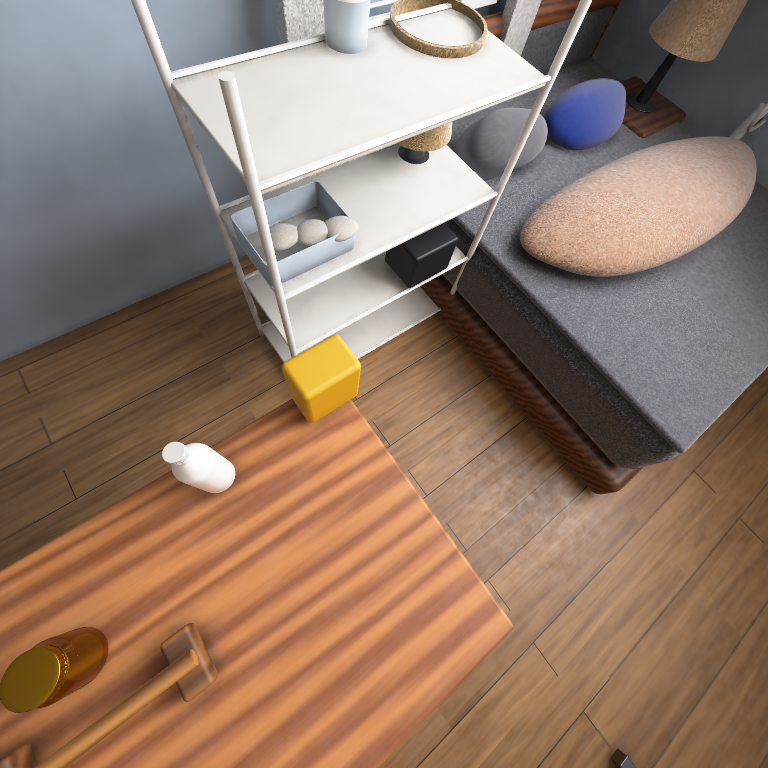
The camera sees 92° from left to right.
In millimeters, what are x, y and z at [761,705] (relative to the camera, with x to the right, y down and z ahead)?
(1531, 1304, 1500)

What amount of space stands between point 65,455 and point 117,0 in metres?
1.603

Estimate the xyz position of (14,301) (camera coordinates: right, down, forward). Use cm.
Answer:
(-152.3, -34.0, 152.5)

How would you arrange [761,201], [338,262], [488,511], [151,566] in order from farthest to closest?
[761,201] > [488,511] > [338,262] > [151,566]

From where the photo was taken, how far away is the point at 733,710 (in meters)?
1.483

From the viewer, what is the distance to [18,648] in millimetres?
606

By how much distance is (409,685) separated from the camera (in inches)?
25.39

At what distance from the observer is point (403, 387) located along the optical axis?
6.139ft

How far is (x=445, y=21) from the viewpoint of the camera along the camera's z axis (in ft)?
3.553

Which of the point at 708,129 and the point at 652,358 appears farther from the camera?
the point at 708,129

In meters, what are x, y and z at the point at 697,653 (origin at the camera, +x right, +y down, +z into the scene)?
(1.312, 1.128, 1.548)

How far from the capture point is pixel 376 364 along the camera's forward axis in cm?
190.4

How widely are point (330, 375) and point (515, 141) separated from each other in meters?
1.662

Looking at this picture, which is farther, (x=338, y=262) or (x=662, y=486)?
(x=662, y=486)

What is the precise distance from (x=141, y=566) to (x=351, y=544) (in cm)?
37.9

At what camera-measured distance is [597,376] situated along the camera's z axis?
1.455 metres

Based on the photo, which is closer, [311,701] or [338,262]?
[311,701]

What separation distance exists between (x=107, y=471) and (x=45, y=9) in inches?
59.49

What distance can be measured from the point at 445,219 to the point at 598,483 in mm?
1328

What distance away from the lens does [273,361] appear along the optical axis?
1847 mm

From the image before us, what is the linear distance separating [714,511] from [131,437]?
9.035 ft

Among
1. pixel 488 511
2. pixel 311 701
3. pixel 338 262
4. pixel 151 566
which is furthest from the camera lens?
pixel 488 511

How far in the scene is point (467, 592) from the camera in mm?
712
